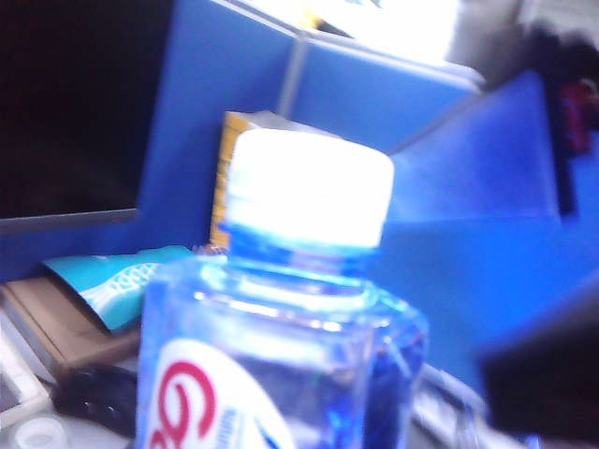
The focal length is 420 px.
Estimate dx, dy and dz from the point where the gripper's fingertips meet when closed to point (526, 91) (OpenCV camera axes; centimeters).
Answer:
(7.0, -7.5, 2.4)

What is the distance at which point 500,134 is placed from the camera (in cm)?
12.5

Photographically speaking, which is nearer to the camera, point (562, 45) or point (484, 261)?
point (562, 45)

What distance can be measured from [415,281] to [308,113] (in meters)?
0.344

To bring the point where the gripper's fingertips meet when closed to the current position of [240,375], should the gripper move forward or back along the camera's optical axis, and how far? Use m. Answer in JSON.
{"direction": "back", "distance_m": 0.028}

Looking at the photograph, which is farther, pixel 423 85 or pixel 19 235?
pixel 423 85

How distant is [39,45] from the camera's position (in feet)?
1.128

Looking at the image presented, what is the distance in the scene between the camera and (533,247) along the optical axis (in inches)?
21.93

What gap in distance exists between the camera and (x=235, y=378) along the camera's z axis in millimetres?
67

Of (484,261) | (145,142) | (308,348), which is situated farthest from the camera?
(484,261)

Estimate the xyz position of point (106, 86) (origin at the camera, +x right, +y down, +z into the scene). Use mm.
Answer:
(-190, -131, 403)

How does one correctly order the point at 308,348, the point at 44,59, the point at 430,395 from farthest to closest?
the point at 430,395 > the point at 44,59 > the point at 308,348

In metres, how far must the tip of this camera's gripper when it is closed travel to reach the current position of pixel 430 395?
0.491

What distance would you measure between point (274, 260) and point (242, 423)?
1.15 inches

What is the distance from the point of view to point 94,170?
0.427 meters

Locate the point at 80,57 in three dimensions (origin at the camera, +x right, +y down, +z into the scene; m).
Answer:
(-0.198, -0.147, 0.374)

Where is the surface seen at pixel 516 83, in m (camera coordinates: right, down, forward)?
(0.058, -0.039, 0.119)

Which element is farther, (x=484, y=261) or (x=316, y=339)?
(x=484, y=261)

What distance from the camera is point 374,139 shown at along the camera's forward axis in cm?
69.0

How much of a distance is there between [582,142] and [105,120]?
410 millimetres

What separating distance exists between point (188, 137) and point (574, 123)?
61.4 centimetres

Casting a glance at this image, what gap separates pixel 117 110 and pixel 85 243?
0.266m

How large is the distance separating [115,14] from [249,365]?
1.364ft

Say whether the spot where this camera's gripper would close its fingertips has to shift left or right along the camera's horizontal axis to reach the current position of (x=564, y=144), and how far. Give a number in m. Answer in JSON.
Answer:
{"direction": "right", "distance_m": 0.083}

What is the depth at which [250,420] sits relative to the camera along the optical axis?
66mm

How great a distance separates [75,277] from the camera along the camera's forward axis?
1.814 feet

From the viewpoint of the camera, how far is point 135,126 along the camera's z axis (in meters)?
0.446
